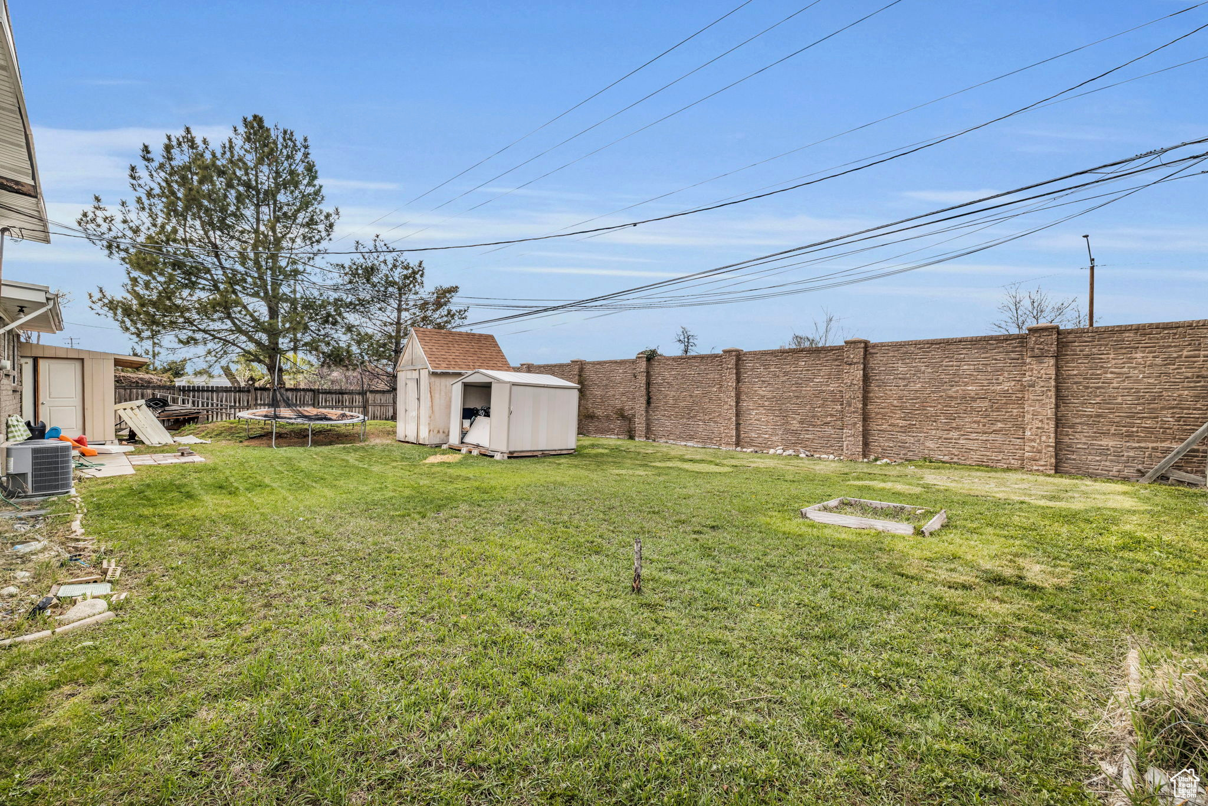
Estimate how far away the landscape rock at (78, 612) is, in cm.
349.2
